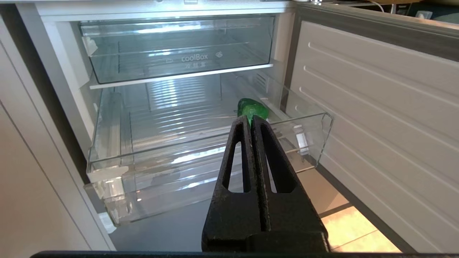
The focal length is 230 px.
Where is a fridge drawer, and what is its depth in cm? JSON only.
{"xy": [139, 49], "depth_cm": 50.4}
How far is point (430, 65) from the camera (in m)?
0.315
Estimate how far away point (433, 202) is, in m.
0.343
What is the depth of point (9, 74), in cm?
43.0
